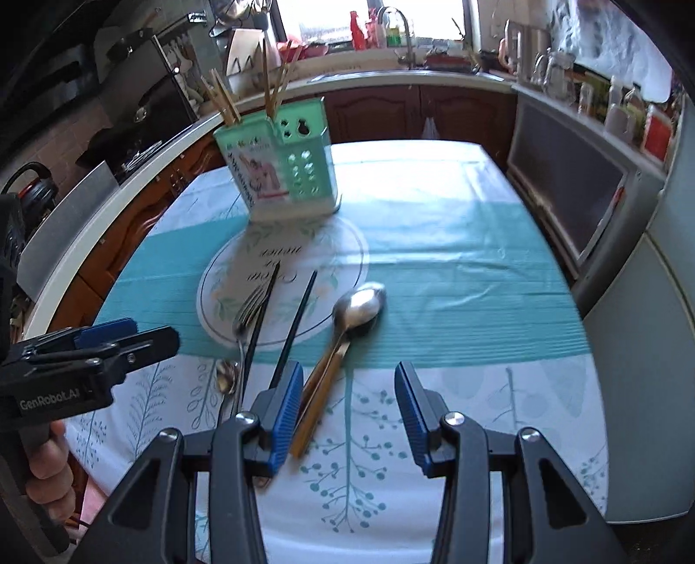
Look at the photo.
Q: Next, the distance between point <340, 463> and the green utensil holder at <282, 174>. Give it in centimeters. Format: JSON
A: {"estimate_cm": 29}
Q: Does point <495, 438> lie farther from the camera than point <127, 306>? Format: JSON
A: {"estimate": false}
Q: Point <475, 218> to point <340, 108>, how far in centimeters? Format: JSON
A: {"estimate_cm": 76}
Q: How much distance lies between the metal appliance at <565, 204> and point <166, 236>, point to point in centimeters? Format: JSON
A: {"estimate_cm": 93}
